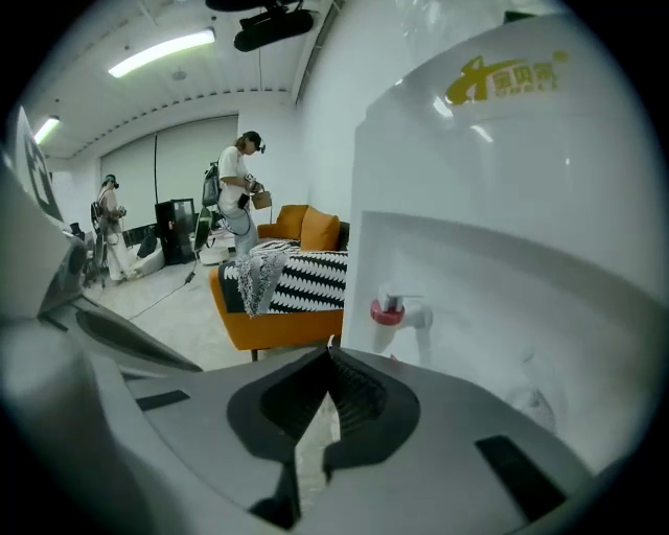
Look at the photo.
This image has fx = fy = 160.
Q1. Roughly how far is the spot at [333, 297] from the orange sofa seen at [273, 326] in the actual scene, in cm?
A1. 27.3 centimeters.

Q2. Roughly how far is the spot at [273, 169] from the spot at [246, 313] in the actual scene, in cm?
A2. 253.6 centimeters.

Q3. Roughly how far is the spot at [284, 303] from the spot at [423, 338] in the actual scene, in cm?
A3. 47.3 centimeters.

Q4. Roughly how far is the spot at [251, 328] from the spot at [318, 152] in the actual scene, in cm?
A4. 158.6 centimeters.

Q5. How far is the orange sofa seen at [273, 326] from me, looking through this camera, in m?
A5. 0.590 meters.

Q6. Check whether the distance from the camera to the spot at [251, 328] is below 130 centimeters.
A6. Yep.

